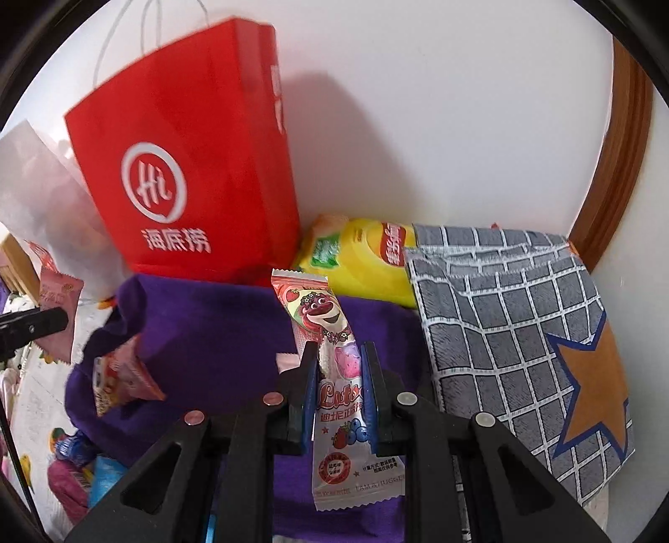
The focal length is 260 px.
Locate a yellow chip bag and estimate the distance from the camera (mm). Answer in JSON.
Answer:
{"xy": [364, 255], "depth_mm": 267}

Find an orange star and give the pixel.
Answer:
[596,379]

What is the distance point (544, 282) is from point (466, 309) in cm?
11.7

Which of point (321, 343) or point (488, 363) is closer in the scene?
point (321, 343)

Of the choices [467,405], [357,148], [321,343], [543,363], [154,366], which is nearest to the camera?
[321,343]

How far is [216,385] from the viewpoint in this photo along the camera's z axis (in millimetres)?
207

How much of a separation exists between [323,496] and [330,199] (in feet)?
1.016

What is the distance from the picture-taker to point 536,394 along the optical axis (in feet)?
0.565

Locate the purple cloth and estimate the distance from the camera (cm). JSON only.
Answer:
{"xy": [209, 330], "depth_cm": 24.6}

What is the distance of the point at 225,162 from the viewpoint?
6.24 inches

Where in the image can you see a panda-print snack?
(121,382)

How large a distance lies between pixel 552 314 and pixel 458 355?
15.3cm

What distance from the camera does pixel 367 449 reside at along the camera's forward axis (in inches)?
3.22

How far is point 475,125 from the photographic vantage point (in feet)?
0.762

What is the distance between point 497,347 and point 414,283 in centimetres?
10.5

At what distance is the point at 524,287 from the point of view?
234mm

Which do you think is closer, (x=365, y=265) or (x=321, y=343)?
(x=321, y=343)

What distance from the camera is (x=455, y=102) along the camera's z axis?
21.6cm

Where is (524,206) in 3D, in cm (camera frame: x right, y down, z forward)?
(27.5, -11.6, 29.8)

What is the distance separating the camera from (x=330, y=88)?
0.719 feet

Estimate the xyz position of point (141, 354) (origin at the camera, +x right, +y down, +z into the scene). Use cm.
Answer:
(-22.6, 8.1, 22.1)

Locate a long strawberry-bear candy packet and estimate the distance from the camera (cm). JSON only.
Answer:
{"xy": [330, 368], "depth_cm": 10.2}
